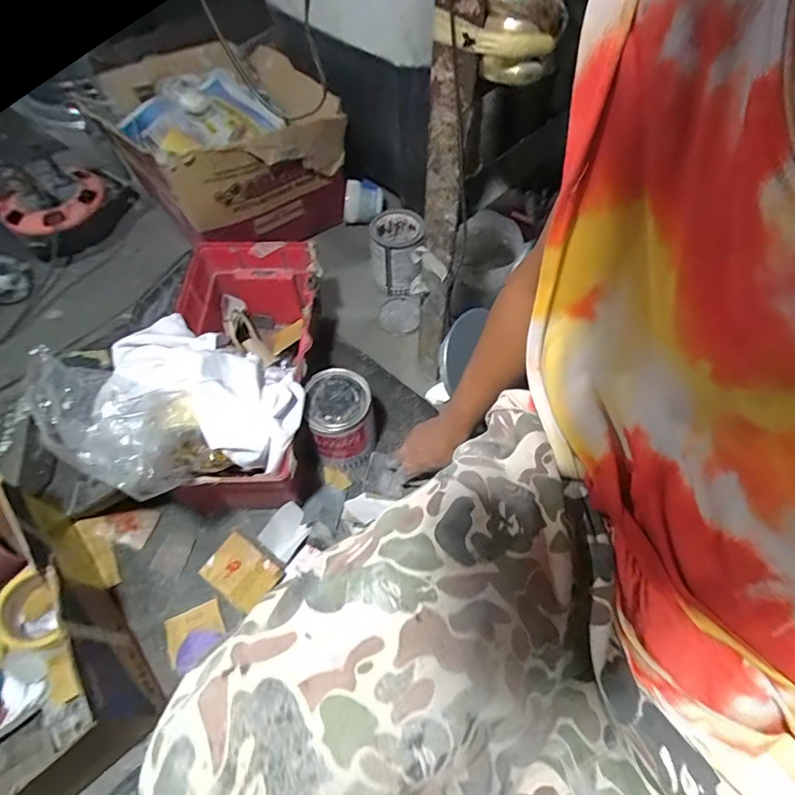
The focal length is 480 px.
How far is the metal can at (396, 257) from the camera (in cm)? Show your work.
Edges: (396, 209), (396, 295)
True size ≈ 16.7 cm
Size in pixels = 295 - 209 = 86 px
Distance = focal length · true size / size in pixels = 480 · 16.7 / 86 = 93.2 cm
